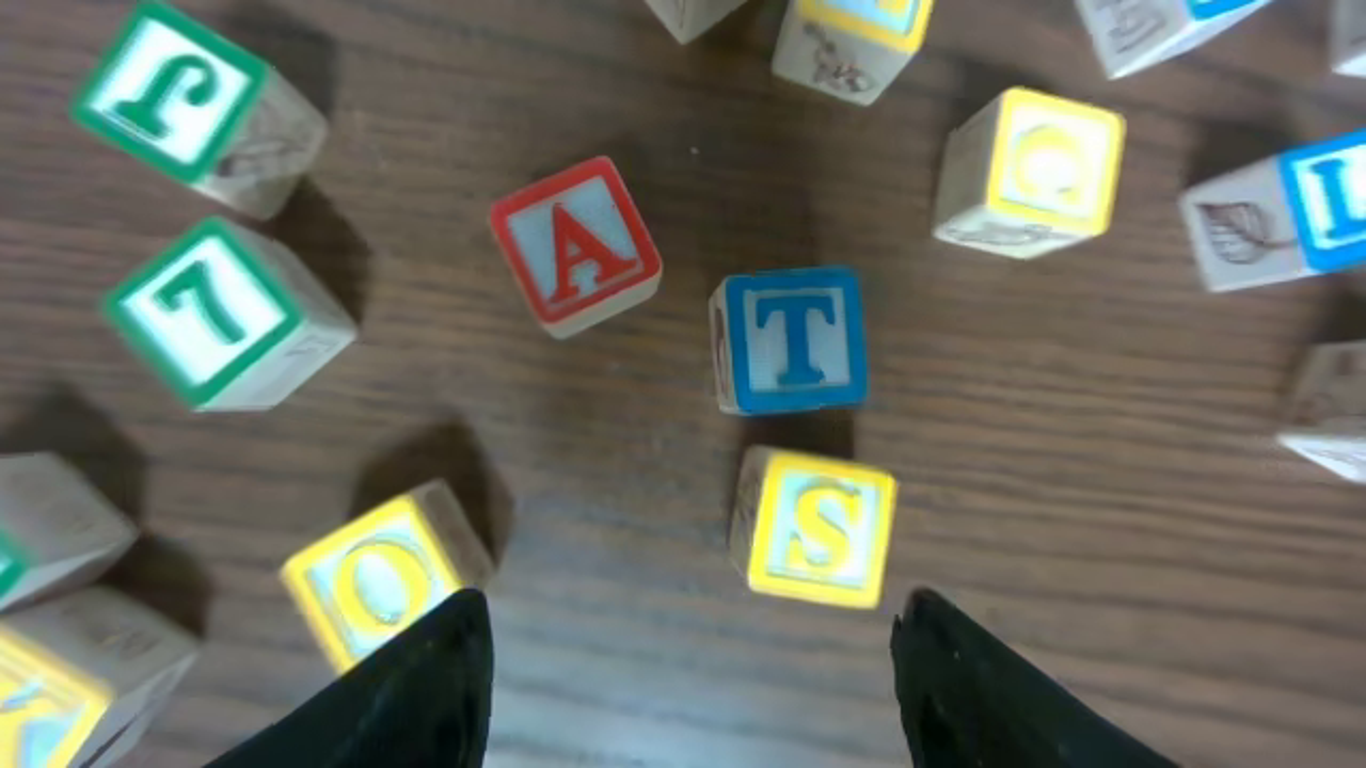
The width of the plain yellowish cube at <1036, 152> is 41 millimeters.
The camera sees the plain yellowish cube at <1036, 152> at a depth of 158 millimeters.
